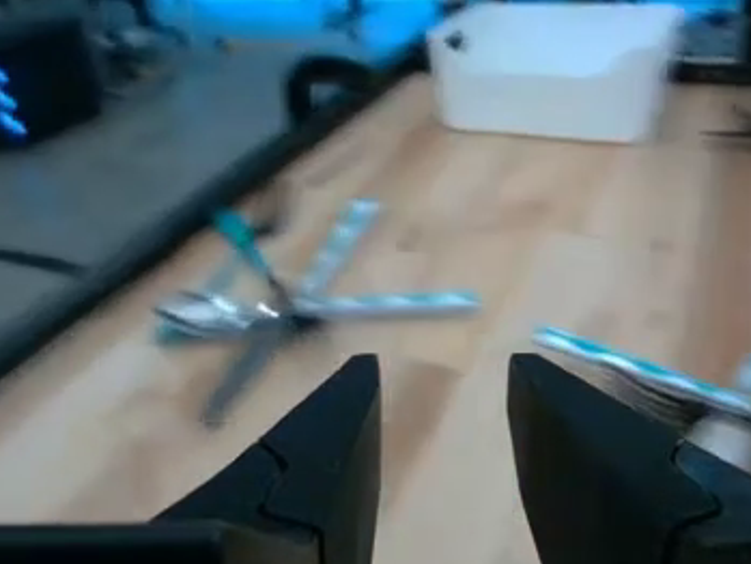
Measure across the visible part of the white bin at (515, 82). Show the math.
Actual span ~ 18.8 cm
Opposite edges: (433, 70), (665, 73)
Span in pixels = sqrt((665 - 433)**2 + (73 - 70)**2) = 232 px
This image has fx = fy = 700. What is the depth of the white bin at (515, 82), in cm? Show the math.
Depth = focal length * actual span / span in pixels = 700 * 18.8 / 232 = 56.7 cm
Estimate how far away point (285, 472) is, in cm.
6.8
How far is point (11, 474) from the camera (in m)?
0.317
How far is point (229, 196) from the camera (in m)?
0.530
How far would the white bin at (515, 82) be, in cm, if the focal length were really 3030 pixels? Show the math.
Depth = focal length * actual span / span in pixels = 3030 * 18.8 / 232 = 245.5 cm
